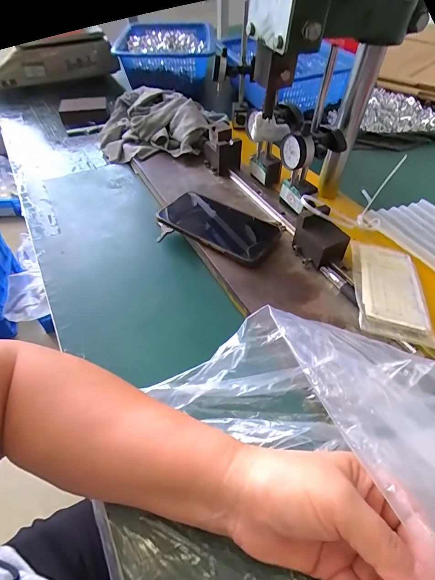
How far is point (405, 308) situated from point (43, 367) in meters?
0.339

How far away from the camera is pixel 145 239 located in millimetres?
488

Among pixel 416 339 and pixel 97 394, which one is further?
pixel 416 339

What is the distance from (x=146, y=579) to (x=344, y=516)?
0.145 m

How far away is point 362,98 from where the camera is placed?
0.414 m

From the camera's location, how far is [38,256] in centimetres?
45.4

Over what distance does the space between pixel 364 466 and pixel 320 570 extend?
0.072 metres

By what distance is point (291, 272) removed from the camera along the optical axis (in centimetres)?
40.1

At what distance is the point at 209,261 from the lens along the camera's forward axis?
0.425 m

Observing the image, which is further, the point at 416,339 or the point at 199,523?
the point at 416,339

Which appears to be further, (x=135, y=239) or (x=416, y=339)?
(x=135, y=239)

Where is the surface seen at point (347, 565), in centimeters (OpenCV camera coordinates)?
(8.2, 17.4, 21.4)

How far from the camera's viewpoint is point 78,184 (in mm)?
589

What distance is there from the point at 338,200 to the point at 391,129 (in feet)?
0.982

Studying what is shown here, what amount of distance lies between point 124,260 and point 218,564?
35.6 cm

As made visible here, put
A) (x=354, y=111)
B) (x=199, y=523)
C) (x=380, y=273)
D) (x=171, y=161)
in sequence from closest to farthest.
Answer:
(x=199, y=523)
(x=380, y=273)
(x=354, y=111)
(x=171, y=161)

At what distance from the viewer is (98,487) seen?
0.787 ft

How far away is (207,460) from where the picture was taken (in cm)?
21.8

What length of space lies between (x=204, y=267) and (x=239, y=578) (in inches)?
12.60

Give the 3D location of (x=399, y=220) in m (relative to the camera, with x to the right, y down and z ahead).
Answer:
(0.260, -0.100, 0.484)

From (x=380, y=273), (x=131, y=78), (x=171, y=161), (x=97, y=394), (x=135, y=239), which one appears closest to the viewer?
(x=97, y=394)

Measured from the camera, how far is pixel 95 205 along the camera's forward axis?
1.720 feet

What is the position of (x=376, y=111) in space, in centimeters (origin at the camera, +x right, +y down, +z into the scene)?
(33.3, -37.3, 70.7)
